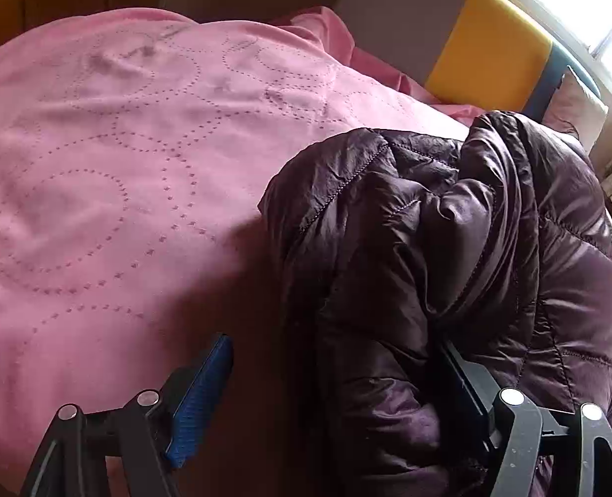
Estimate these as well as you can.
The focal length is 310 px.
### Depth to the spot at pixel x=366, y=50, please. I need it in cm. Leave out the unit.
80.7

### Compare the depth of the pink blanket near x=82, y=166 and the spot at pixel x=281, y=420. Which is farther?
pink blanket near x=82, y=166

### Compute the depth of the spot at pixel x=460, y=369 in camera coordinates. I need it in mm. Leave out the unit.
83

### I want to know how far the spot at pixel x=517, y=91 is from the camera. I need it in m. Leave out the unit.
0.802

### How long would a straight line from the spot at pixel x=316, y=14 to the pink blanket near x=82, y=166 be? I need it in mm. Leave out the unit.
767

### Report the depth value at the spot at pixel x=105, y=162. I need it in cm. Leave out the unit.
18.8

